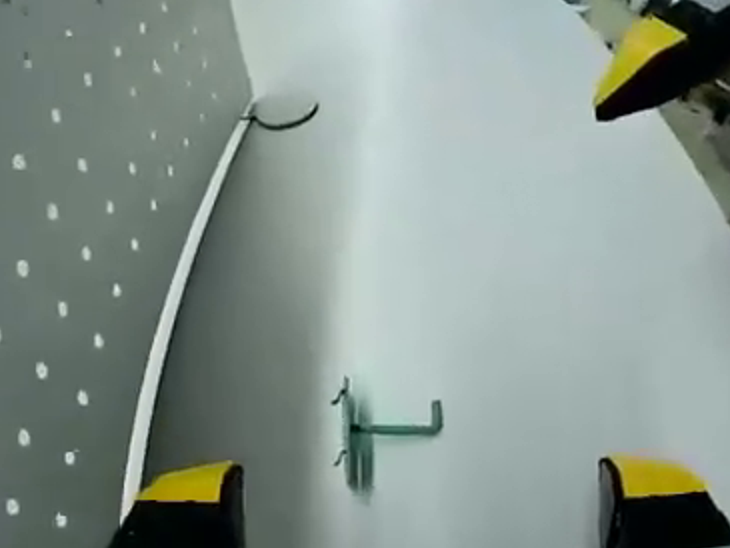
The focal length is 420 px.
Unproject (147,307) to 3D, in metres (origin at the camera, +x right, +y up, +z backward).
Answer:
(-0.111, -0.017, -0.194)

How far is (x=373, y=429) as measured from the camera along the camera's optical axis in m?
0.168

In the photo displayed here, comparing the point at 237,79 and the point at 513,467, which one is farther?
the point at 237,79

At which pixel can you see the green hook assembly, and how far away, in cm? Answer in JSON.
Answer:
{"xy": [379, 431], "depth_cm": 16.7}

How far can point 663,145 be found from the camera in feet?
0.866

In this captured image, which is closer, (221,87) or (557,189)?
(557,189)

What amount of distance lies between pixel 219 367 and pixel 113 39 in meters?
0.164

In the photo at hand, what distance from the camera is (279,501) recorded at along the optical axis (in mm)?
158

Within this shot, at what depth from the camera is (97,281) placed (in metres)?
0.155

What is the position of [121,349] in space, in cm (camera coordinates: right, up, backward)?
(-11.3, -3.4, -17.0)

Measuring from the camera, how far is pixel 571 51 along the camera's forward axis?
0.362 meters

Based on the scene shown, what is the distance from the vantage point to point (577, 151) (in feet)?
0.867

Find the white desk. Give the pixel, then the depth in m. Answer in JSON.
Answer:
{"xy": [453, 181], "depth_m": 0.256}

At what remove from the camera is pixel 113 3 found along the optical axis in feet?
0.448

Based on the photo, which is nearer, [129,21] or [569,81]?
[129,21]

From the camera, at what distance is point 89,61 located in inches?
5.21

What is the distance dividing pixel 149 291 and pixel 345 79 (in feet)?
0.817

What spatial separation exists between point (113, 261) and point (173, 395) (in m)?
0.072

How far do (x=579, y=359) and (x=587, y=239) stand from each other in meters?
0.078
